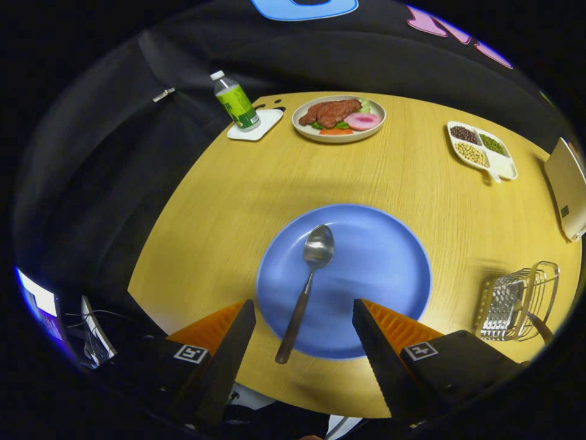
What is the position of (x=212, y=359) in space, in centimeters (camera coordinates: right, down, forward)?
(-3.9, 7.2, 6.4)

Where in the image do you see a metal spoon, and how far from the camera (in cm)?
(306,287), 22.5 cm

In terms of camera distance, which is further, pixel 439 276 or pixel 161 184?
pixel 161 184

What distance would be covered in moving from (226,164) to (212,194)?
9.3cm

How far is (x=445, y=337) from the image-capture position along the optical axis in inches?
2.31

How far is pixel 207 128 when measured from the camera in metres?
0.738

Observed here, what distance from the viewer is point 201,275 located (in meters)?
0.289

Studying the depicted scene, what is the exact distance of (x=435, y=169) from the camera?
265mm

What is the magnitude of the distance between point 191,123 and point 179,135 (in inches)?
3.07

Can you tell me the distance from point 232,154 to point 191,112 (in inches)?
19.28

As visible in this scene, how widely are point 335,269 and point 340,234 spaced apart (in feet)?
0.170

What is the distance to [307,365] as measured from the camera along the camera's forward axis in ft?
0.582

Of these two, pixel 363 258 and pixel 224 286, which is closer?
pixel 363 258

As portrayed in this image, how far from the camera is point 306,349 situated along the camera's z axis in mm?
174

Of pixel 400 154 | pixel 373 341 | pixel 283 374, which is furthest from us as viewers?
pixel 400 154

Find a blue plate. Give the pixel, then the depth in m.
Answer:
(379,256), 0.220 m

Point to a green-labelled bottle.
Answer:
(236, 103)

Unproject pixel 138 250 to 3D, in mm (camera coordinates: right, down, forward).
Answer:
(-667, 137, 658)

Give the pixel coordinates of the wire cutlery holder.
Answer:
[516, 302]

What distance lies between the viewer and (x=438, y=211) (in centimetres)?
23.0

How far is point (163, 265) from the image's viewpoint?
0.328 m
